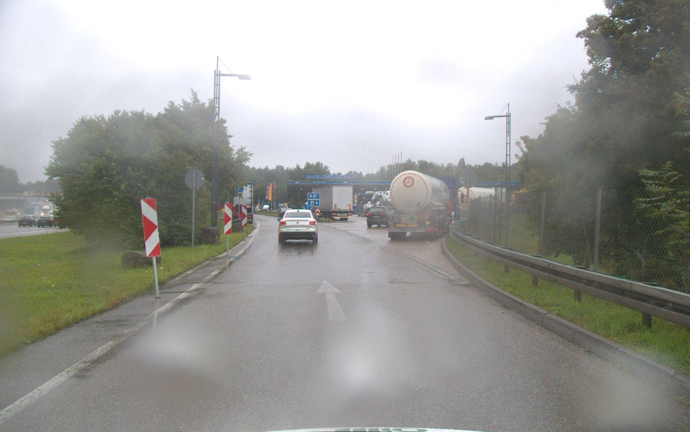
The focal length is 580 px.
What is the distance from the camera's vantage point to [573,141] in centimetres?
1507

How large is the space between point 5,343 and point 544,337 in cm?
629

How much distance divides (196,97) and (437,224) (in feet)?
95.9

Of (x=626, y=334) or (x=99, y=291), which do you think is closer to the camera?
(x=626, y=334)

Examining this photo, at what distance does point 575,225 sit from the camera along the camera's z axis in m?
27.7

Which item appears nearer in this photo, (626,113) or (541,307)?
(541,307)

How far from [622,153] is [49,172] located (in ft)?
64.1

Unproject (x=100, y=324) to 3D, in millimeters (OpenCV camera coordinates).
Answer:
(-3527, 1504, 8193)

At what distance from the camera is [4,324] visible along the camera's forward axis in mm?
7186

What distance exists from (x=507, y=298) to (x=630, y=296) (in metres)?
3.31

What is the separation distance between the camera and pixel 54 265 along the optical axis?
15281 millimetres

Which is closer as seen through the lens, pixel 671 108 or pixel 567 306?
pixel 567 306

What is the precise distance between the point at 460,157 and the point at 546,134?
4824 millimetres

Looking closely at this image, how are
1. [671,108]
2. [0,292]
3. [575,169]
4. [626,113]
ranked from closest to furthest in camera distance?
[0,292] < [671,108] < [626,113] < [575,169]

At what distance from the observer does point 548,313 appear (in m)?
8.22

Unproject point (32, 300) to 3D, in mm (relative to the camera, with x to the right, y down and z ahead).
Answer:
(-4873, 1275, 8889)

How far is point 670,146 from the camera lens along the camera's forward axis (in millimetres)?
16982

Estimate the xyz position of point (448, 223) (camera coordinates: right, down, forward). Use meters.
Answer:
(4.86, 0.49, 28.81)

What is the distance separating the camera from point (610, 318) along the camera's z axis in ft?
24.1

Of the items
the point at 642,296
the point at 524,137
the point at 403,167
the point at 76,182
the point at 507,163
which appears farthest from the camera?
the point at 507,163

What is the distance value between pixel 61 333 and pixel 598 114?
48.7 ft

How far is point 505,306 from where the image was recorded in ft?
32.2

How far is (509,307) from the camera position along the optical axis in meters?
9.38
